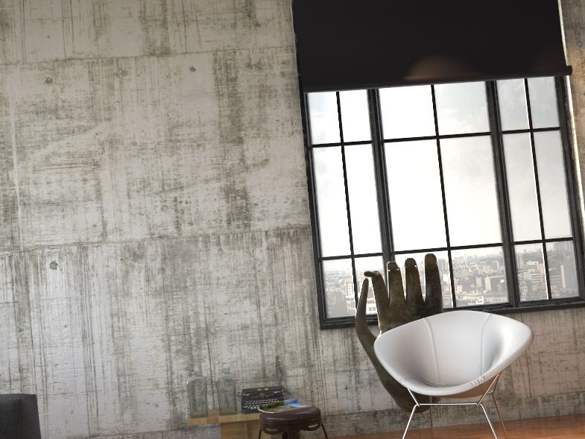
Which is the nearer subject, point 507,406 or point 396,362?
point 396,362

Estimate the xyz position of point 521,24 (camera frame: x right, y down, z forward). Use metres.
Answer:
(2.11, -1.79, 6.27)

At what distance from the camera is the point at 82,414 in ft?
18.2

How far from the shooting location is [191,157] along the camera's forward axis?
592cm

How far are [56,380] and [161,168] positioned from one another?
2058 millimetres

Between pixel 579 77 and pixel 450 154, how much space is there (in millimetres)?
1389

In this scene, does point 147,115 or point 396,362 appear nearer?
point 396,362

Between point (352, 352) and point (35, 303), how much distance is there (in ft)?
9.16

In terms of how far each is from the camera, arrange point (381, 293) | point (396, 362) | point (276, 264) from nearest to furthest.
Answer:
point (396, 362), point (381, 293), point (276, 264)

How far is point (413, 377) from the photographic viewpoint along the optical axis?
432 cm

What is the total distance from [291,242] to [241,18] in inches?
82.4

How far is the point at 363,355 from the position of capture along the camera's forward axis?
5.78 m

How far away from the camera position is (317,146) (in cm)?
611

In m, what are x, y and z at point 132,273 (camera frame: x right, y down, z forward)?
(-1.40, 0.48, 5.74)

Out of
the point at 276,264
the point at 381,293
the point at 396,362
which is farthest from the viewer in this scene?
the point at 276,264

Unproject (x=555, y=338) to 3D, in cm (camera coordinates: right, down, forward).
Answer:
(236, 107, 591)

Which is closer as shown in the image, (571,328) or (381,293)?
(381,293)

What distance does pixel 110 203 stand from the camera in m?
5.81

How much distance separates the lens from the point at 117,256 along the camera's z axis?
575 cm

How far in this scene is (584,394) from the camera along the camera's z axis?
5.86 metres

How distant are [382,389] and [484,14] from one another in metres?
3.55

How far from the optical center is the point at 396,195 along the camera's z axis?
6.10 metres

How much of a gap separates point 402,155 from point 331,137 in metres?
0.68
